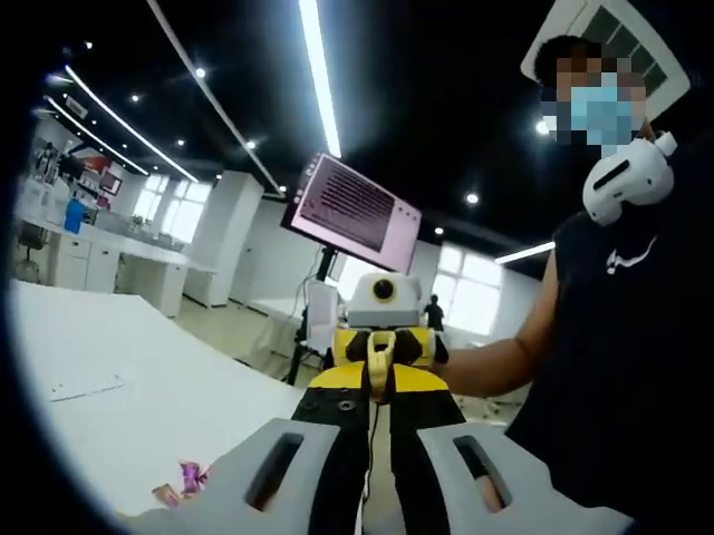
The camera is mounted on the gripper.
Report the depth value at the spot at (519, 268).
A. 22.62 m
B. 7.94 m
C. 4.70 m
D. 13.40 m
C.
State how much farther from the camera the spot at (232, 246) is than the spot at (220, 332).
A. 1.77 m
B. 4.10 m
C. 2.70 m
D. 1.16 m
D.
Relative to the spot at (305, 233), how far back does the spot at (509, 270) sit?
A. 3.94 m
B. 5.98 m
A.
